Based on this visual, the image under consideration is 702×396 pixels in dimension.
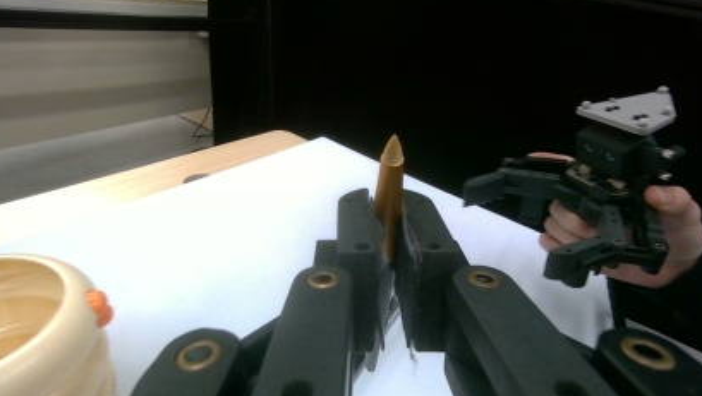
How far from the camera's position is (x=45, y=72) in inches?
47.23

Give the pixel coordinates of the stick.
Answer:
[388, 192]

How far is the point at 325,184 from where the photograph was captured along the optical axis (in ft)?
1.77

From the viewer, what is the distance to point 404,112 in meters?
1.18

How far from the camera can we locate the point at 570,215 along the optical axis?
1.001 feet

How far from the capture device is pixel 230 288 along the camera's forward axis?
1.112 feet

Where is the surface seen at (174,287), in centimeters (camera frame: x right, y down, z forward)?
(-15.7, 7.9, 32.7)

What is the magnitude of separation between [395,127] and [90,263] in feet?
3.30

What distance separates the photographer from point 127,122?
150.8cm

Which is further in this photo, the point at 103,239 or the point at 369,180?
the point at 369,180

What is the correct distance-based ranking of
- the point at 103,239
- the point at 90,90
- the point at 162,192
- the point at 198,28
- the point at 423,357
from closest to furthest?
the point at 423,357 → the point at 103,239 → the point at 162,192 → the point at 198,28 → the point at 90,90

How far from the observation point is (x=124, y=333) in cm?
28.0

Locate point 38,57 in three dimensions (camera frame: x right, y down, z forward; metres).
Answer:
(-1.004, -0.453, 1.167)

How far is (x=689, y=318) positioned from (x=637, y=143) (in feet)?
0.63

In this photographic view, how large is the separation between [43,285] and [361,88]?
1.14 metres

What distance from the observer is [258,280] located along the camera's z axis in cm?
35.4

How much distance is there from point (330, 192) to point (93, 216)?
0.918 feet

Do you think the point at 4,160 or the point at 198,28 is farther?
the point at 4,160
